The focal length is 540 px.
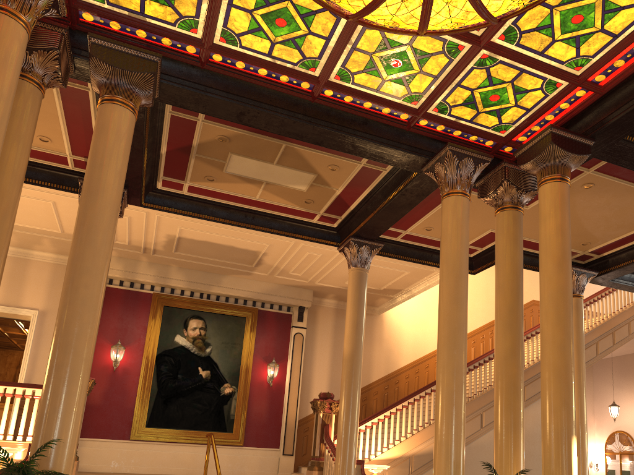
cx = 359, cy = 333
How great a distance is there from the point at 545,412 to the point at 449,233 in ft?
7.90

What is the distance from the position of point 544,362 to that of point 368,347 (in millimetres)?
9372

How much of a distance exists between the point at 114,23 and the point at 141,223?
545 cm

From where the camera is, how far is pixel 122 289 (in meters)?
12.6

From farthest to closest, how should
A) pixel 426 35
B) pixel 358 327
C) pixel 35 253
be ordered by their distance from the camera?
pixel 35 253 > pixel 358 327 > pixel 426 35

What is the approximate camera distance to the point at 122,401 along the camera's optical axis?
12.2 metres

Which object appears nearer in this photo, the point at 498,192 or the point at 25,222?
the point at 498,192

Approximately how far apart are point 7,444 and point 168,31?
6395 millimetres

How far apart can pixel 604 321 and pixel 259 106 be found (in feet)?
34.8

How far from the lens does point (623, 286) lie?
444 inches

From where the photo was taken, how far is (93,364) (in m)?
12.1

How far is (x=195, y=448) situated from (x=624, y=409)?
12750mm

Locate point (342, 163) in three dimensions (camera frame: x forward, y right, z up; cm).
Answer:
(771, -27, 243)

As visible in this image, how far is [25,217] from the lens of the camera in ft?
34.1

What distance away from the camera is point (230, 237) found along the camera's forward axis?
426 inches

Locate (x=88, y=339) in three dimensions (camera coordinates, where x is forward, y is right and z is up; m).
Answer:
(4.78, -2.40, -0.06)

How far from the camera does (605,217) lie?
8925mm

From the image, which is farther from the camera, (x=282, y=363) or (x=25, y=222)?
(x=282, y=363)

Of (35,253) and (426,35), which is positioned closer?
(426,35)

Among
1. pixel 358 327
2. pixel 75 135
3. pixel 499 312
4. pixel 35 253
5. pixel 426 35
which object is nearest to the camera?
pixel 426 35

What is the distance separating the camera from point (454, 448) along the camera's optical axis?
235 inches

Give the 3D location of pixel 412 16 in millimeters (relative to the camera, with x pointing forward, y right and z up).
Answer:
(4580, 415, 2699)

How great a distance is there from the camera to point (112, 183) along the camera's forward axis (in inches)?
200
